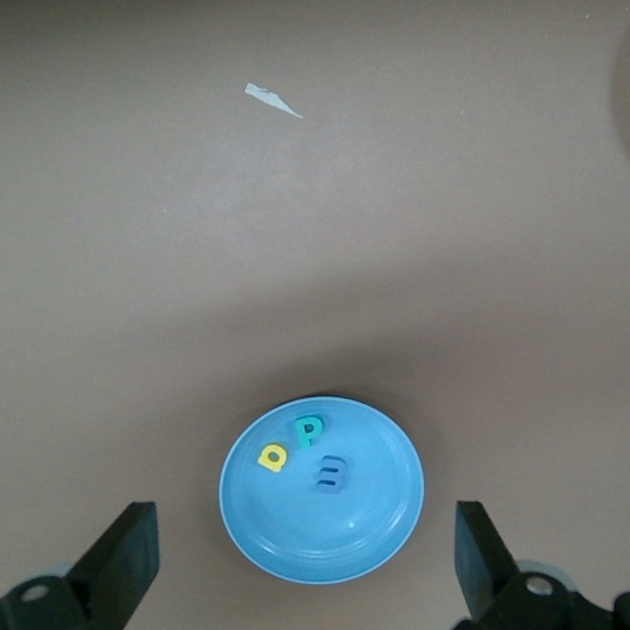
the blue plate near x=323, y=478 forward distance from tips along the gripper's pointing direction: 13.1 inches
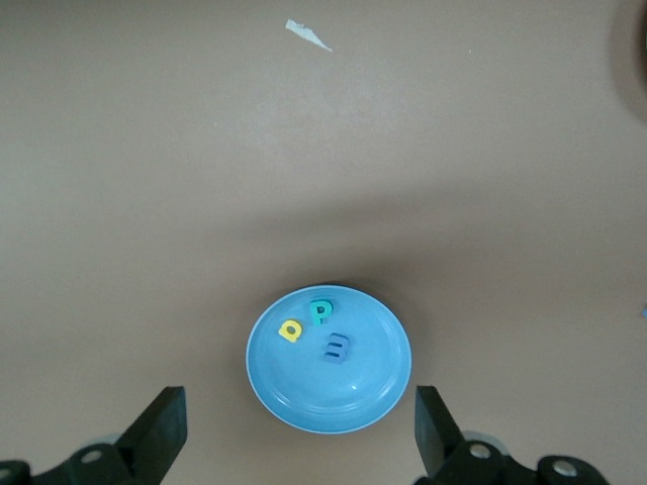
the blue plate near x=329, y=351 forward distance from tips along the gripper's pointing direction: 12.1 inches
